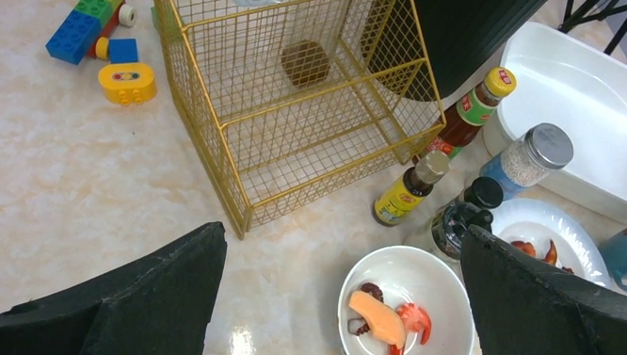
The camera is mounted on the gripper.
1. Taking the smaller bottle located at (409, 190) as the reference, how far behind it is the white tub located at (592, 107) in depth?
267 mm.
2. Taking the sauce bottle located at (473, 112) as the reference, how far behind it is the point at (557, 239) in depth?
90 mm.
3. Is the toy bricks located at (88, 27) set back farther from the camera than the point at (617, 344)? Answer yes or no.
Yes.
4. Camera distance of the point at (202, 195)?
503 mm.
